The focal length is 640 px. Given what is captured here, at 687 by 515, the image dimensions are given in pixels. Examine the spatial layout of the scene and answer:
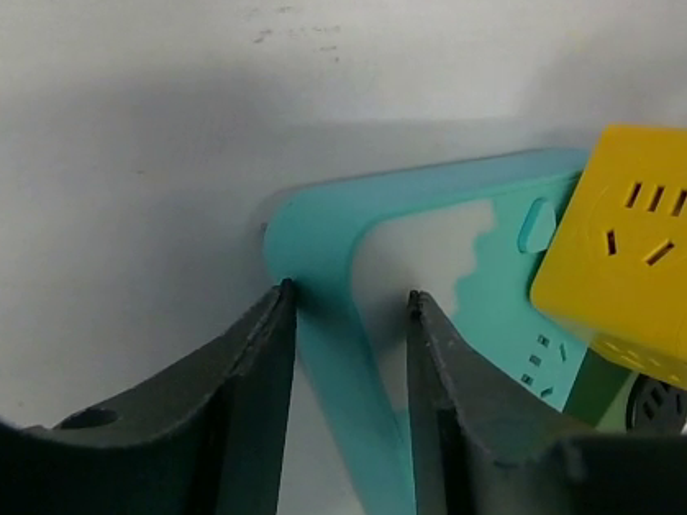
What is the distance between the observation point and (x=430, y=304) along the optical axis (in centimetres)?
13.2

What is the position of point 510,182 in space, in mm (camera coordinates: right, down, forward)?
(44, -20, 166)

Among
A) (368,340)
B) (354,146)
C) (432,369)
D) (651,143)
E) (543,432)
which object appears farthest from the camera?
(354,146)

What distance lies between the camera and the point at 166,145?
0.538 ft

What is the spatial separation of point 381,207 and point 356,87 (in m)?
0.060

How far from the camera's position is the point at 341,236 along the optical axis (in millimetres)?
140

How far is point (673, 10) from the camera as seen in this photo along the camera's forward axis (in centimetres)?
25.6

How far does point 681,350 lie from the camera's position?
0.143 m

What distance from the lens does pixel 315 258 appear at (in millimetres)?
145

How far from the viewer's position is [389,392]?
15.2cm

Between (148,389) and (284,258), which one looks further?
(284,258)

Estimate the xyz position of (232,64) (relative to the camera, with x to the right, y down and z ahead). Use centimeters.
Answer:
(-2.9, -5.1, 16.9)

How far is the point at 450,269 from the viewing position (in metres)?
0.156

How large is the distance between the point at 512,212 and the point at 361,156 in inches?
1.98

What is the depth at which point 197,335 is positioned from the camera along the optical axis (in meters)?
0.175

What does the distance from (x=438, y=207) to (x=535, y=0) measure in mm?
113

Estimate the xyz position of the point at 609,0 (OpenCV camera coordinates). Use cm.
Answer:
(10.2, -9.9, 23.7)

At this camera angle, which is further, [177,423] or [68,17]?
[68,17]

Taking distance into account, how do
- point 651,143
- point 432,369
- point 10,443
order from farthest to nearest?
point 651,143, point 432,369, point 10,443

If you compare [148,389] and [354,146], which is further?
[354,146]

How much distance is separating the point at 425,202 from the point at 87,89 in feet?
0.277

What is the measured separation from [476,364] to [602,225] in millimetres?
88

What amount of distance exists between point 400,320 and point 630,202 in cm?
7.0
